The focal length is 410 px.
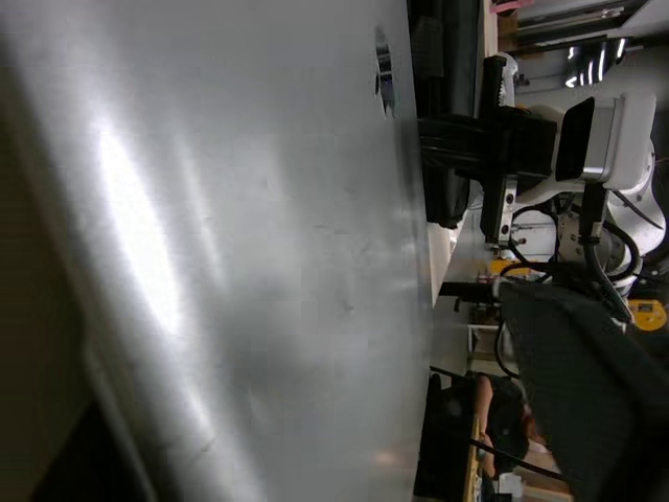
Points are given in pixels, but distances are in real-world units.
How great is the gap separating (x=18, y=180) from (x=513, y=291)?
96mm

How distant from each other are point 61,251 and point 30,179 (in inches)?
0.59

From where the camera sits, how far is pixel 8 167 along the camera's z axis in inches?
2.59

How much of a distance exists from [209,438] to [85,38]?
7.8 cm

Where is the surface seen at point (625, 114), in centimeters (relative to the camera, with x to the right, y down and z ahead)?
(13.4, -6.3, 18.9)

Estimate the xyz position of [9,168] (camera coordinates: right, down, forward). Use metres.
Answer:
(-0.053, -0.013, 0.066)

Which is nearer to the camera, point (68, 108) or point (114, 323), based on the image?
point (68, 108)

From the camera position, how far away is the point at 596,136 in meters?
0.194

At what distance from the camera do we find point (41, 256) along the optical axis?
0.074 meters

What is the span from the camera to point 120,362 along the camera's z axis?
0.089 meters

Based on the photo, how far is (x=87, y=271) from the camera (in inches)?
3.20

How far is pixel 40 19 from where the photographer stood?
6.0 centimetres

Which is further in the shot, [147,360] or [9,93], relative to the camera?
[147,360]

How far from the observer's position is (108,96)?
0.071 meters

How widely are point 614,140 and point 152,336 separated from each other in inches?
8.30

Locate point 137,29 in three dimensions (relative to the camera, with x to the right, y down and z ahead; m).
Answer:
(-0.037, -0.041, 0.076)

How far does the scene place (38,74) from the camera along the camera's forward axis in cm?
6.1

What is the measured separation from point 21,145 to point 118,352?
0.046m

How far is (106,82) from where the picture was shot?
7.1 centimetres

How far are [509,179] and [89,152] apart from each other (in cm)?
21.8
